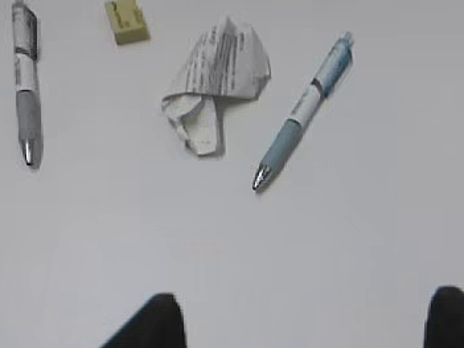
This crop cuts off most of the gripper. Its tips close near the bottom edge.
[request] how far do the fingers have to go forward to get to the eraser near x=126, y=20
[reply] 0.36 m
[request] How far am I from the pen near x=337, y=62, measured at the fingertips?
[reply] 0.34 m
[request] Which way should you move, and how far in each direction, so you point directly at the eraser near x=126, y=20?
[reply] 0.12 m to the left / 0.00 m up
